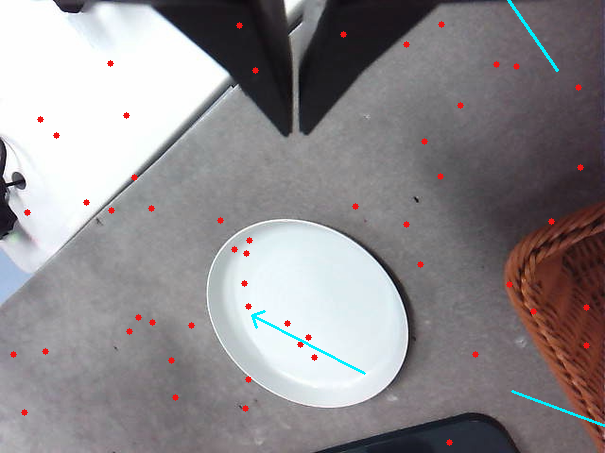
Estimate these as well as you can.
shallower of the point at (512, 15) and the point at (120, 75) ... The point at (512, 15)
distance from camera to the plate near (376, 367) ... 381 millimeters
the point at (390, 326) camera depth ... 362 millimeters
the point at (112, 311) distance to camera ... 492 millimeters
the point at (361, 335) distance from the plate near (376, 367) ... 32 millimeters
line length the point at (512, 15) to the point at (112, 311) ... 470 millimeters
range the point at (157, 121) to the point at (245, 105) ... 88 millimeters
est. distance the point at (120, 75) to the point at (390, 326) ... 318 millimeters
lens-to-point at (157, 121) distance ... 380 millimeters
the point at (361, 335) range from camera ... 379 millimeters
